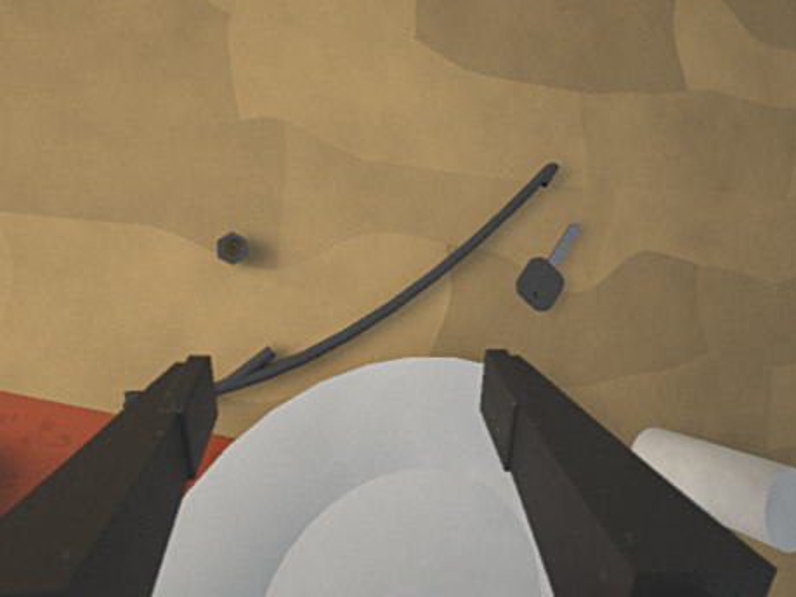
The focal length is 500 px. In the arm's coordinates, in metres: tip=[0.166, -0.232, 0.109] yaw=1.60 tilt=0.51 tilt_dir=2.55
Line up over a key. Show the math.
Key: at (545, 275)
Where the gripper would land: (277, 341)
Error right in the image ≈ 0.149 m
Error up in the image ≈ 0.029 m
Image right, in the arm's axes = (cos(yaw), sin(yaw)) = (cos(1.60), sin(1.60)) = (-0.029, 1.000)
Image up, in the arm's axes = (-sin(yaw), cos(yaw)) = (-1.000, -0.029)
Move = error right × image right + error up × image up = 0.149 × (-0.029, 1.000) + 0.029 × (-1.000, -0.029) = (-0.033, 0.148) m
New position = tip + move = (0.166, -0.232) + (-0.033, 0.148) = (0.133, -0.084) m
Length of the move = √((-0.033)² + 0.148²) = 0.152 m
Already lined up (within 0.02 m)? 0.152 ≥ 0.02, so no
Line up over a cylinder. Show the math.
Cylinder: at (732, 486)
Where the gripper would land: (277, 341)
Error right in the image ≈ 0.210 m
Error up in the image ≈ -0.076 m
Image right, in the arm's axes = (cos(yaw), sin(yaw)) = (cos(1.60), sin(1.60)) = (-0.029, 1.000)
Image up, in the arm's axes = (-sin(yaw), cos(yaw)) = (-1.000, -0.029)
Move = error right × image right + error up × image up = 0.210 × (-0.029, 1.000) + (-0.076) × (-1.000, -0.029) = (0.070, 0.212) m
New position = tip + move = (0.166, -0.232) + (0.070, 0.212) = (0.236, -0.020) m
Length of the move = √(0.070² + 0.212²) = 0.223 m
Already lined up (within 0.02 m)? 0.223 ≥ 0.02, so no
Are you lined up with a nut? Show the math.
Nut: at (241, 243)
Where the gripper would land: (277, 341)
Error right in the image ≈ -0.017 m
Error up in the image ≈ 0.045 m
Image right, in the arm's axes = (cos(yaw), sin(yaw)) = (cos(1.60), sin(1.60)) = (-0.029, 1.000)
Image up, in the arm's axes = (-sin(yaw), cos(yaw)) = (-1.000, -0.029)
Move = error right × image right + error up × image up = -0.017 × (-0.029, 1.000) + 0.045 × (-1.000, -0.029) = (-0.045, -0.018) m
New position = tip + move = (0.166, -0.232) + (-0.045, -0.018) = (0.121, -0.250) m
Length of the move = √((-0.045)² + (-0.018)²) = 0.048 m
Lined up (within 0.02 m)? 0.048 ≥ 0.02, so no
